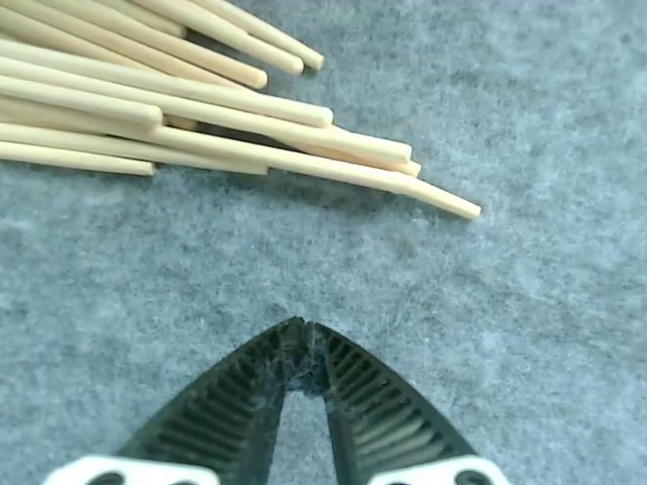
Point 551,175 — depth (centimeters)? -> about 14.3 centimeters
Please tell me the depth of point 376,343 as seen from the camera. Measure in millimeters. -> about 137 millimeters
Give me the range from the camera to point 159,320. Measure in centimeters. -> about 13.9 centimeters
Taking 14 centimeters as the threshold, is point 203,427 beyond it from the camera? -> no
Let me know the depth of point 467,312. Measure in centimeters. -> about 13.7 centimeters
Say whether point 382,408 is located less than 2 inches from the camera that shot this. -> no
